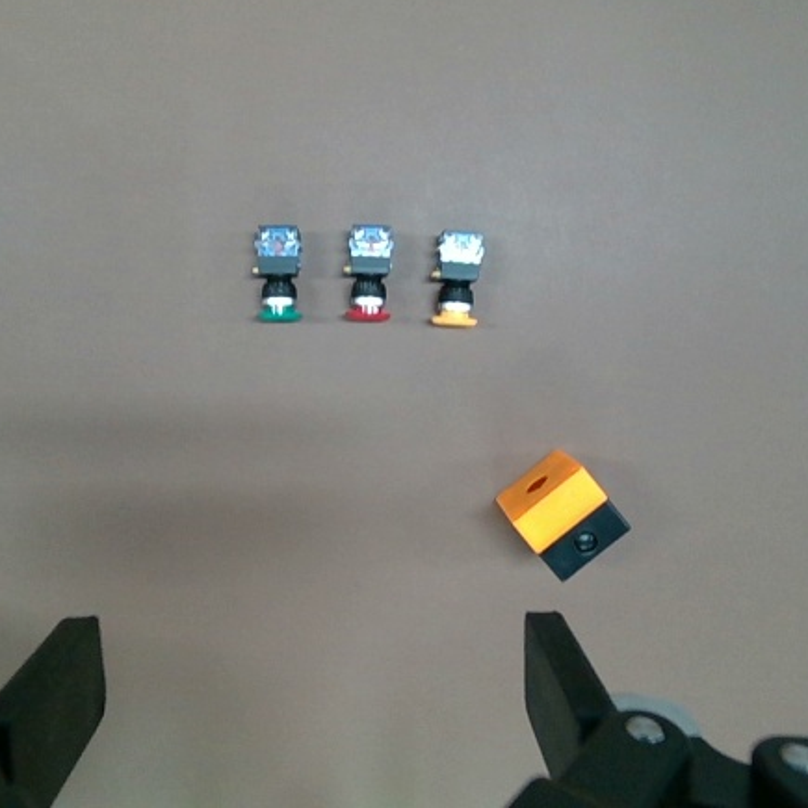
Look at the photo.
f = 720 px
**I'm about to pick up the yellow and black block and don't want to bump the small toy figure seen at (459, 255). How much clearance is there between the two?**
12.6 cm

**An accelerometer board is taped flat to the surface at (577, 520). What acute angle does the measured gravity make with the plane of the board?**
89°

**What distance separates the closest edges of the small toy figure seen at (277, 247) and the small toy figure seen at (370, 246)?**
3.7 cm

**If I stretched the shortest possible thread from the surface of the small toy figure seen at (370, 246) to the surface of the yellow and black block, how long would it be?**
17.6 cm

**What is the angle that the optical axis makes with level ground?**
81°

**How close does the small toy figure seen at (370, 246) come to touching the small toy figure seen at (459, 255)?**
3.7 cm

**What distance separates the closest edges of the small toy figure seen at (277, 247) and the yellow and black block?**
22.4 cm

